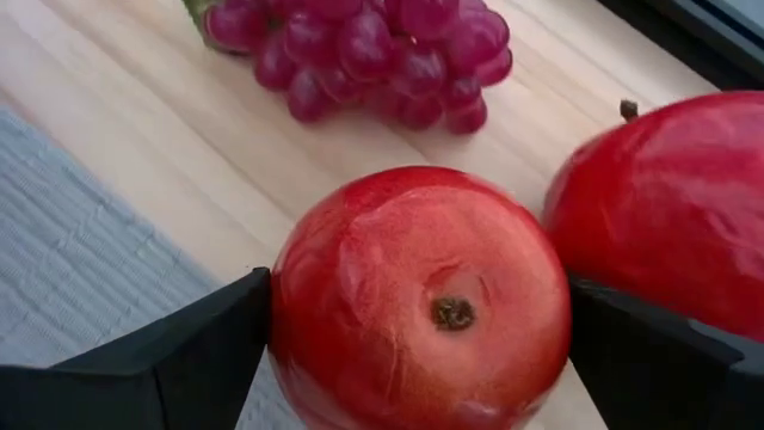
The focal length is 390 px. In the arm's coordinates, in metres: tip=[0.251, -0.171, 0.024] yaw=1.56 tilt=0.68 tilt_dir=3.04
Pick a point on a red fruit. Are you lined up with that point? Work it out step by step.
Red fruit: pixel (420, 335)
Where the gripper would land if lowered vertically: (416, 282)
Gap right in the image ≈ -0.004 m
Gap up in the image ≈ -0.015 m
Image right, in the arm's axes = (cos(yaw), sin(yaw)) = (cos(1.56), sin(1.56)) = (0.011, 1.000)
Image up, in the arm's axes = (-sin(yaw), cos(yaw)) = (-1.000, 0.011)
Move = gap right × image right + gap up × image up = -0.004 × (0.011, 1.000) + (-0.015) × (-1.000, 0.011) = (0.015, -0.004) m
New position = tip + move = (0.251, -0.171) + (0.015, -0.004) = (0.266, -0.175) m
Distance to move = √(0.015² + (-0.004)²) = 0.016 m
Lined up (within 0.02 m)? 0.016 < 0.02, so yes
